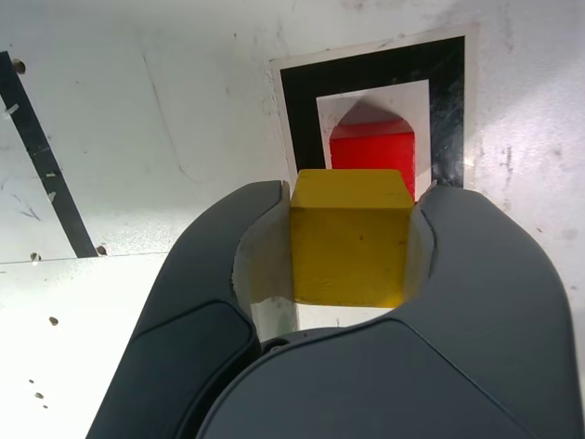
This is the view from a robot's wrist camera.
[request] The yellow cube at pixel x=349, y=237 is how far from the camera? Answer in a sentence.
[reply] Judging by eye, the yellow cube at pixel x=349, y=237 is 4.3 inches from the camera.
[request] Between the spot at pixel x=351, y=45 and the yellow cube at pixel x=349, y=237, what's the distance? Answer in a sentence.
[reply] The vector from the spot at pixel x=351, y=45 to the yellow cube at pixel x=349, y=237 has a length of 5.1 inches.
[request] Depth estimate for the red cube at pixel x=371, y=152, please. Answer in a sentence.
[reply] The distance between the lens and the red cube at pixel x=371, y=152 is 6.9 inches.
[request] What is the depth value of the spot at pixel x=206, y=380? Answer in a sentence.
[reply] Seen from the camera, the spot at pixel x=206, y=380 lies at a depth of 2.4 inches.
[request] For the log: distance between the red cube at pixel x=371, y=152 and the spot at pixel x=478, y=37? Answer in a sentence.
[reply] The spot at pixel x=478, y=37 lies at a distance from the red cube at pixel x=371, y=152 of about 3.2 inches.
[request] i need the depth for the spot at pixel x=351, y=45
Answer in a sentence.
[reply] The camera sees the spot at pixel x=351, y=45 at a depth of 7.6 inches.
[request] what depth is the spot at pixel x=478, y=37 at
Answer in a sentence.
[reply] The spot at pixel x=478, y=37 lies at roughly 7.2 inches from the camera.
